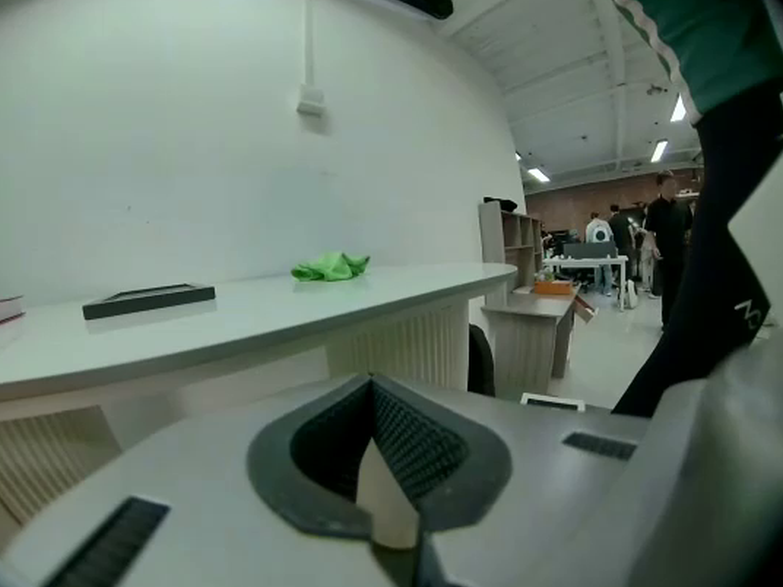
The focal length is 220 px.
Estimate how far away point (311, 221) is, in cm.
64.3
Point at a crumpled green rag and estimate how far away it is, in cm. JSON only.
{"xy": [330, 266], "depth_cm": 35.1}
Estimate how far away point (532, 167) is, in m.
3.479
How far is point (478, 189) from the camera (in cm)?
117.2
